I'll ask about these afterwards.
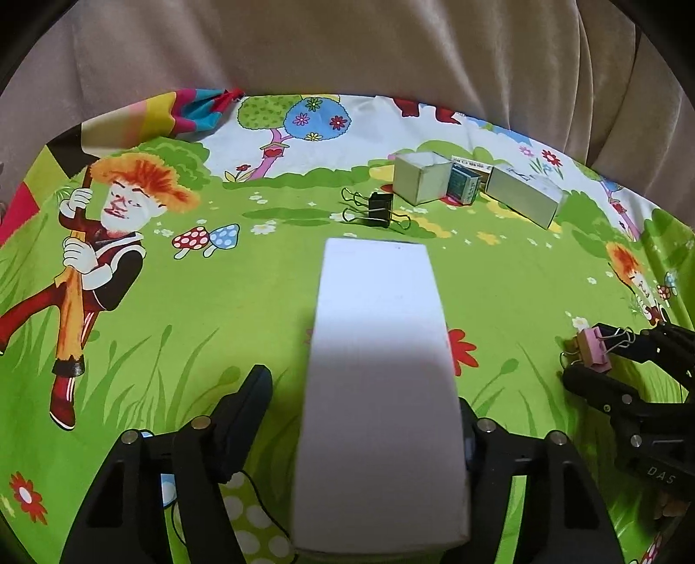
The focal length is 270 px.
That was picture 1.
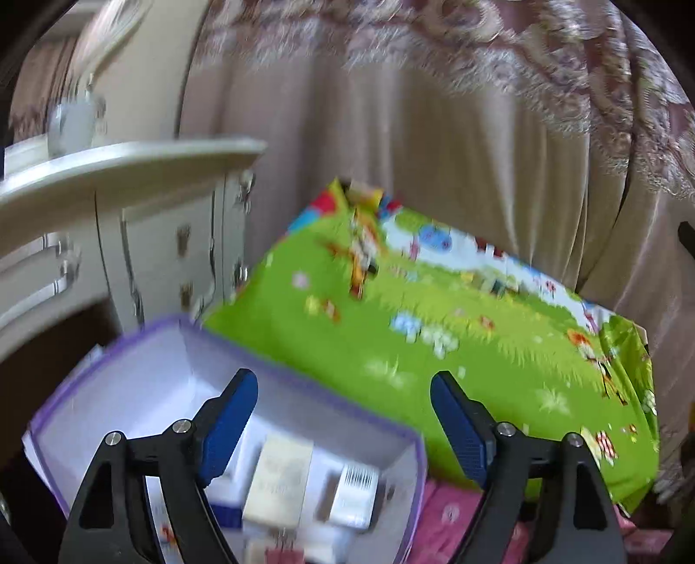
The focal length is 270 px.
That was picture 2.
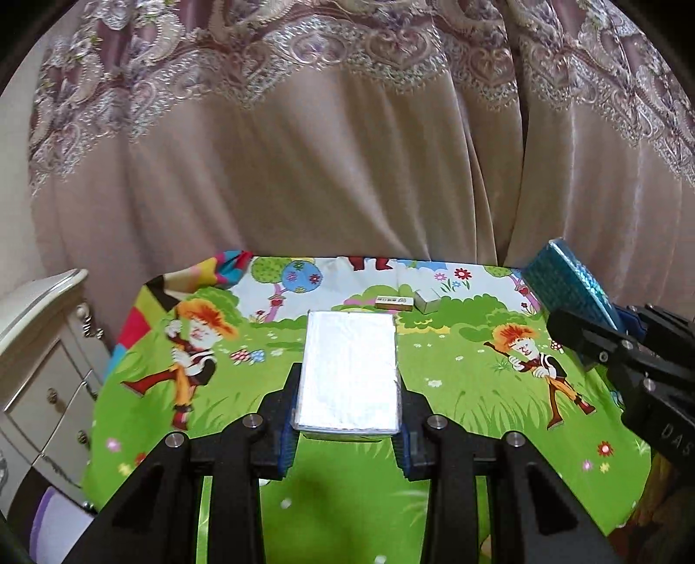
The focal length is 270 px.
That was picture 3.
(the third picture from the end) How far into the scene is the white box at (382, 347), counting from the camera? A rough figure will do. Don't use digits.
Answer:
Three inches
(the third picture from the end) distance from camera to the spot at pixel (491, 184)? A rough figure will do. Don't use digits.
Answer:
Ten inches
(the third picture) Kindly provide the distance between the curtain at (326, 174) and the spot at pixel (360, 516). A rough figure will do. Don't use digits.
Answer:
Twenty-two inches
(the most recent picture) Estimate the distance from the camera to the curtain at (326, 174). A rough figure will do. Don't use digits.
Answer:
Twenty inches
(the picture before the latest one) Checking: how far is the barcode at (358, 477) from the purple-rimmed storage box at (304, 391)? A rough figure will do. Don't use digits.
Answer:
Four inches
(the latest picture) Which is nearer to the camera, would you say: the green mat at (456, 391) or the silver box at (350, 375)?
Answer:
The silver box
